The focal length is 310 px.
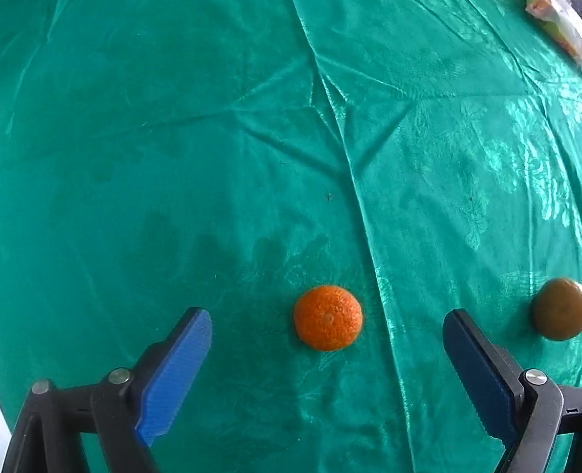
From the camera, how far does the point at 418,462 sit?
14.5 cm

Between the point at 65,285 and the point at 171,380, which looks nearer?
the point at 171,380

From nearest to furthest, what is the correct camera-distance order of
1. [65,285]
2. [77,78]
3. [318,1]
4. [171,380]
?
[171,380] → [65,285] → [77,78] → [318,1]

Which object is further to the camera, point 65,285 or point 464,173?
point 464,173

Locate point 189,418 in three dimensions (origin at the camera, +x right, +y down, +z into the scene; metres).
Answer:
(-0.056, 0.095, 0.138)

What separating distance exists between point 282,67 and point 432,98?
112 mm

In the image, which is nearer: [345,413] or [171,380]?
[171,380]

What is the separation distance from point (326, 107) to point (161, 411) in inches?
7.00

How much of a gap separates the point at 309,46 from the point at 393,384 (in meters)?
0.224

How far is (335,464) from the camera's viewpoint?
0.461 ft

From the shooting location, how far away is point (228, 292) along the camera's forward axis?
0.153 m

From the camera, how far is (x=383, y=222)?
0.562ft

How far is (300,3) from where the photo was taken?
199 mm

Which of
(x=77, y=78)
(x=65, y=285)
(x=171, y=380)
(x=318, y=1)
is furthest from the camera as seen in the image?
(x=318, y=1)

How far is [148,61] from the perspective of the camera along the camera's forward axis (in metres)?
0.172

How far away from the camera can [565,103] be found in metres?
0.234

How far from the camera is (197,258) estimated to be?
6.08 inches

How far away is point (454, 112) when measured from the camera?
197mm

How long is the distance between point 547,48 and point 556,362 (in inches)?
15.57

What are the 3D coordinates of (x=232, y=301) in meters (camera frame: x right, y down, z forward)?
(-0.030, 0.032, 0.153)

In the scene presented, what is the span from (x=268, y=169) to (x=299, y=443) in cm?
15.2

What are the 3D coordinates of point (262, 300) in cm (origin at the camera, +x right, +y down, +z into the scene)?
(-1.5, 3.2, 15.5)

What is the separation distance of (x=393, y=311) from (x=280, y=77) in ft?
0.519
